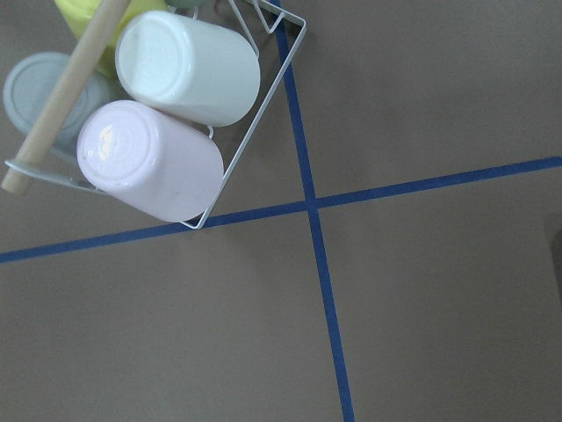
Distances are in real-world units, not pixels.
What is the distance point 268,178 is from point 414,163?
0.459ft

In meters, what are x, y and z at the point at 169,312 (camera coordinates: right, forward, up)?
(-0.109, 0.396, -0.096)

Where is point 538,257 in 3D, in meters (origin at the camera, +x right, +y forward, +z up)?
(0.235, 0.373, -0.040)

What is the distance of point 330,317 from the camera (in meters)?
0.384

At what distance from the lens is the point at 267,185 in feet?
1.298

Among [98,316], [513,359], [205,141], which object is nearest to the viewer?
[205,141]

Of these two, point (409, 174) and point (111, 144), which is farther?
point (409, 174)

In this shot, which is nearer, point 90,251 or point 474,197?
point 474,197

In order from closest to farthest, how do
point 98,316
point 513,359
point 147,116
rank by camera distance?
point 147,116 < point 513,359 < point 98,316

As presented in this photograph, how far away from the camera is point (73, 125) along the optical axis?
0.264 metres

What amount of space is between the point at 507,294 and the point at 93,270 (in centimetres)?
39.5

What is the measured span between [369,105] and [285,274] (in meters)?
0.180

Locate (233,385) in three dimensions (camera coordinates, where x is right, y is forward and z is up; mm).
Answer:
(-46, 388, -163)

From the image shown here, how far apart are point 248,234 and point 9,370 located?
27.7cm

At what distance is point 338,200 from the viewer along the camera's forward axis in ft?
1.278

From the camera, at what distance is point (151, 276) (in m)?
0.399

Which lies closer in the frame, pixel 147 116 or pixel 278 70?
pixel 147 116

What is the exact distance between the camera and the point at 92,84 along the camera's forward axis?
26.6 centimetres

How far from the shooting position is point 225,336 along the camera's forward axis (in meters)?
0.391

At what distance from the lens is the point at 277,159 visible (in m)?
0.396

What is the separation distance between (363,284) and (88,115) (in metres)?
0.269

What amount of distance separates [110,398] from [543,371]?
16.01 inches

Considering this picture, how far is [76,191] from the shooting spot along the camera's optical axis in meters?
0.410
